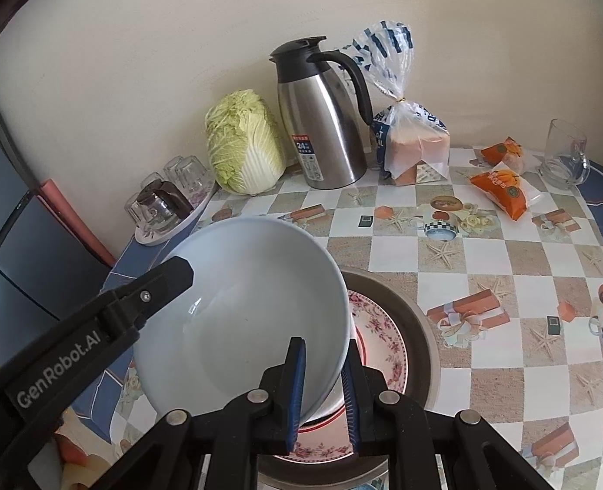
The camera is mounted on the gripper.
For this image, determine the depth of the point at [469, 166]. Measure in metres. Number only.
0.421
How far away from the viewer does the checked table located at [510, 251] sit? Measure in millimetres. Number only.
286
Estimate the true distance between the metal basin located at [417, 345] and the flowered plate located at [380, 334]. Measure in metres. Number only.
0.043
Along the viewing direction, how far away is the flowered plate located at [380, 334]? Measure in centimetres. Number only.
24.6
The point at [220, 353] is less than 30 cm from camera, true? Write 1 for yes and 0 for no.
1
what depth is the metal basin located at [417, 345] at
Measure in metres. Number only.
0.213
